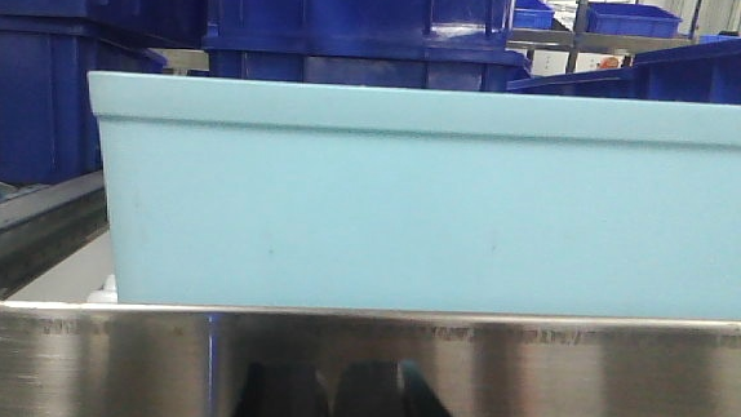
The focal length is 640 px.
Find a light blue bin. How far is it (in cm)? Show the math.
Pixel: (418, 209)
Edges: (411, 310), (418, 90)
Span in the image = sqrt((418 - 411)^2 + (310 - 90)^2) = 220 px
True span: about 9.0 cm
Depth = focal length * true span / span in the image = 640 * 9.0 / 220 = 26.2 cm
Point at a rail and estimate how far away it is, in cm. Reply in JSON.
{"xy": [71, 396], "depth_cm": 24.1}
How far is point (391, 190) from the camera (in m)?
0.255
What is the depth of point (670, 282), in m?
0.264
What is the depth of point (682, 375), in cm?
26.7
